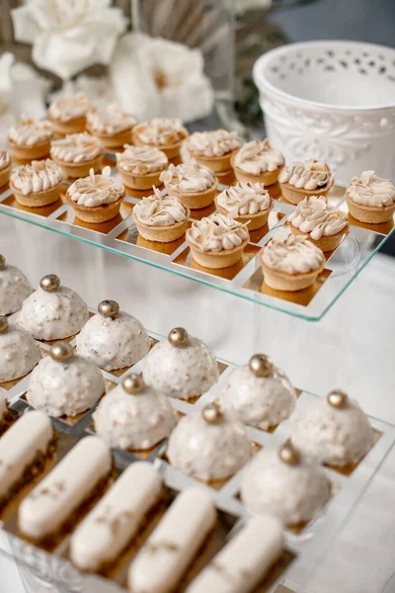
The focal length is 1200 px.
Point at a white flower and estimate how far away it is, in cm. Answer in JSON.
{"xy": [160, 78], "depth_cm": 110.7}
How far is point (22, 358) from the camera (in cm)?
71.9
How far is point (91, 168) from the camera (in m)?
0.772
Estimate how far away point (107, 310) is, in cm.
72.1
